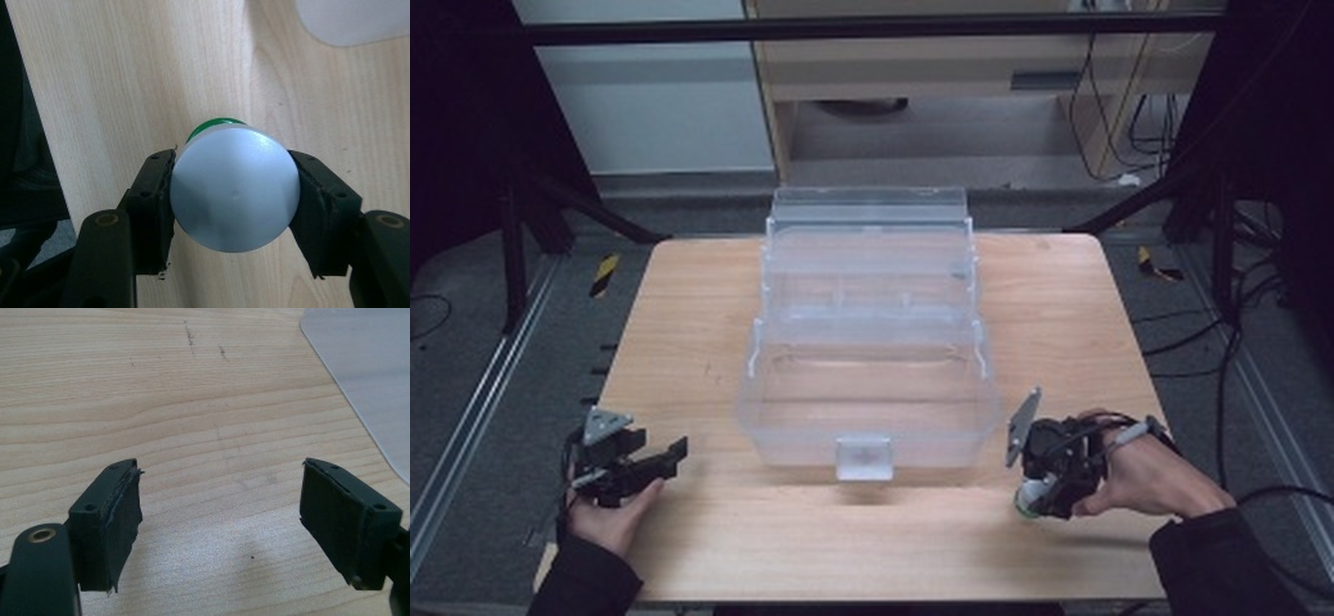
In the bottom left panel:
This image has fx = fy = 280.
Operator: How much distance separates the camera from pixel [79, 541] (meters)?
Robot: I'd say 0.06 meters.
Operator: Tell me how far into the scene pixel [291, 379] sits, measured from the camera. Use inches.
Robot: Estimated at 7 inches.
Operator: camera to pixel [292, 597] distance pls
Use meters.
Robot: Somewhere near 0.11 meters.
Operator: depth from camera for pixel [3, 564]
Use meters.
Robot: 0.10 meters from the camera.
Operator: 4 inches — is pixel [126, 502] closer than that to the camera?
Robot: Yes
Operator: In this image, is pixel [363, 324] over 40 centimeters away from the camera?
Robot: No
